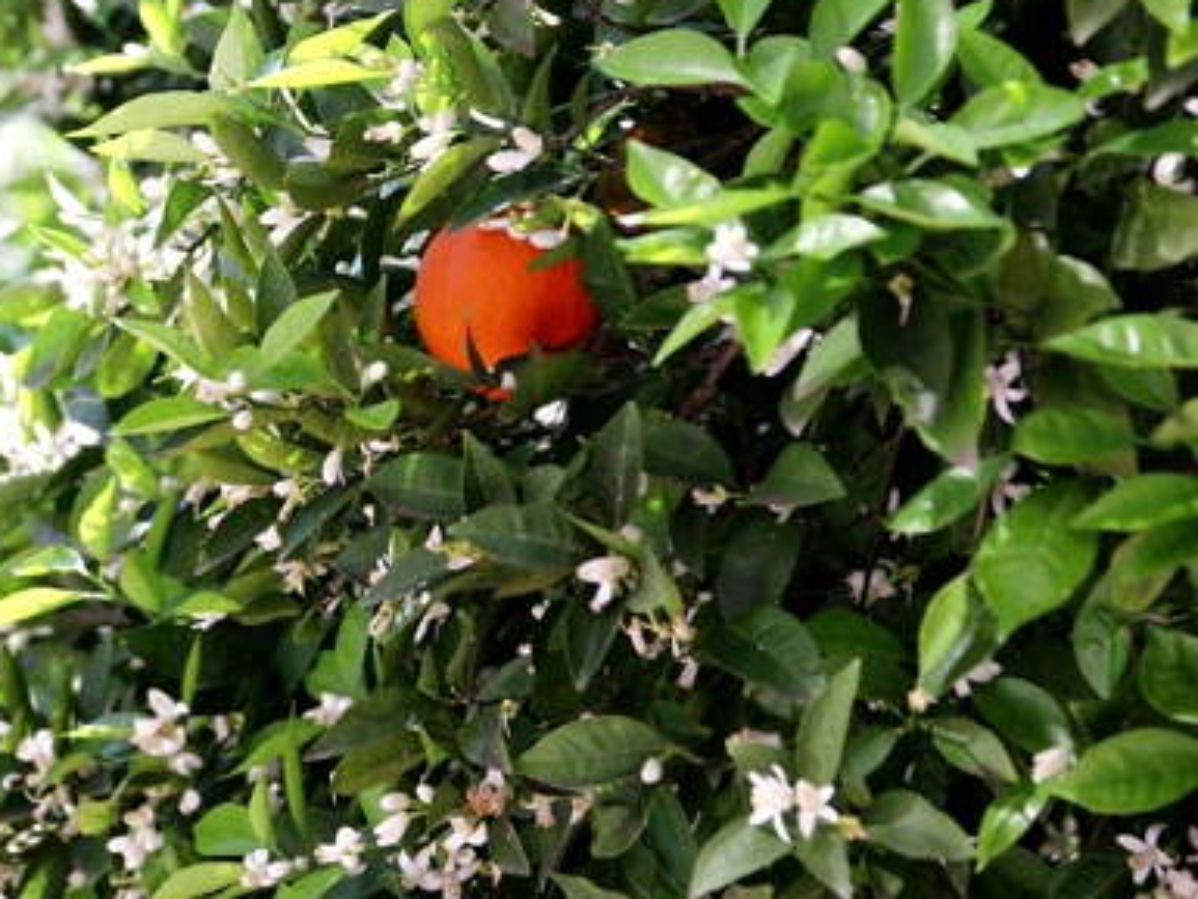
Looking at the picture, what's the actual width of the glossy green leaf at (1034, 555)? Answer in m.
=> Around 0.04m.
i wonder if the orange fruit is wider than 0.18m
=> Nope.
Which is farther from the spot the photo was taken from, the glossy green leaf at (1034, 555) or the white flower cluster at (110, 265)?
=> The white flower cluster.
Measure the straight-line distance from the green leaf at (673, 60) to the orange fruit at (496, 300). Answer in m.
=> Around 0.18m.
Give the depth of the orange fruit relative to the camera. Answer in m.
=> Around 1.46m.
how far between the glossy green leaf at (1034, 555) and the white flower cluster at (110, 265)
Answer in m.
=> Around 0.45m.
